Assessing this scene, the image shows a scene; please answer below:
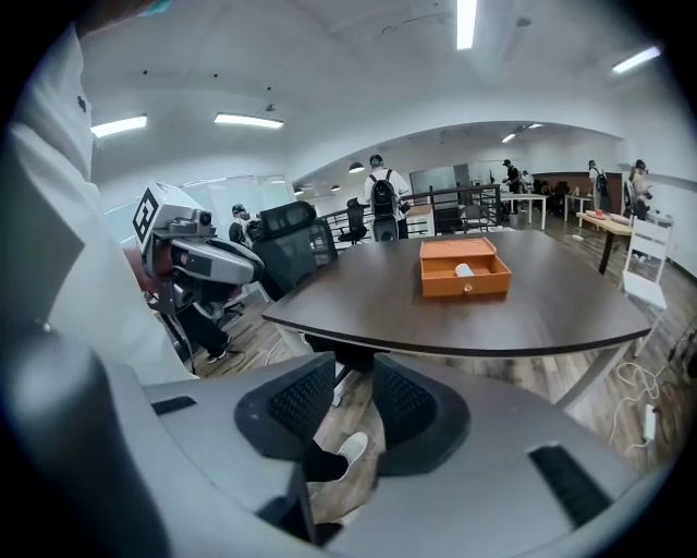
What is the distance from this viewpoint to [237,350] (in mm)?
1603

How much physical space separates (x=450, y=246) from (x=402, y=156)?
4.438 metres

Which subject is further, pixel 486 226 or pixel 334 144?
pixel 334 144

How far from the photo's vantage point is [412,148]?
3460 mm

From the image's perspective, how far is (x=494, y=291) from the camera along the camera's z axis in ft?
1.177

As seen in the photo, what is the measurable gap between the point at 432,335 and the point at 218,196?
403.2 cm

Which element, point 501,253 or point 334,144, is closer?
point 501,253

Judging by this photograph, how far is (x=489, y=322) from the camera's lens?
29.3 cm

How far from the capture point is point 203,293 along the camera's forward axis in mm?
149

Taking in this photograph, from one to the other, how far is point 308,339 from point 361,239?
3132 mm

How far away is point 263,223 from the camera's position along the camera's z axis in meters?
0.798

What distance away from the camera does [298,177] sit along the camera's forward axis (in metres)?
3.917

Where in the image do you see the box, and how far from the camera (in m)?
(465, 287), 0.386 m

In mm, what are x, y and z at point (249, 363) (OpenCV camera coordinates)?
(-1013, 879, 1385)

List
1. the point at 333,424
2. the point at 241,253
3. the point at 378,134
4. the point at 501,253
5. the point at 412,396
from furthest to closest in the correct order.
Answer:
the point at 378,134, the point at 333,424, the point at 501,253, the point at 241,253, the point at 412,396

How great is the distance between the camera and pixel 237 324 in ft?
7.094

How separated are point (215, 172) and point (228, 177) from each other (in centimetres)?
29.8

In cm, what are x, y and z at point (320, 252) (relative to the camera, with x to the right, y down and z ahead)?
(-19.4, -15.1, 104.0)
